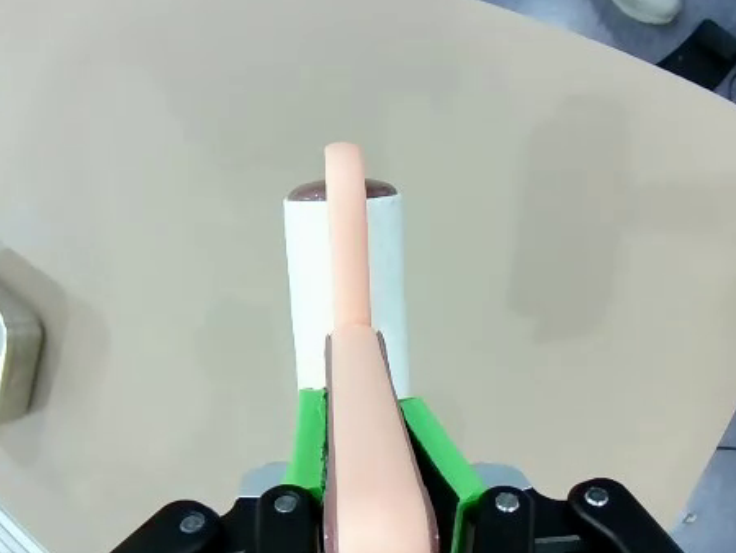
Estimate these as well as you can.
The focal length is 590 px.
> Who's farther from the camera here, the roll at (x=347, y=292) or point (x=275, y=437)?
point (x=275, y=437)
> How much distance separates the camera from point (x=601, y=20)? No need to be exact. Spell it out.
one thousand one hundred fifty-nine millimetres
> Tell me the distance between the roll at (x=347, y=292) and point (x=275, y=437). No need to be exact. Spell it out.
two hundred seventy-six millimetres
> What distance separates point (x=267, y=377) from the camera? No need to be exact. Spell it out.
four hundred nineteen millimetres
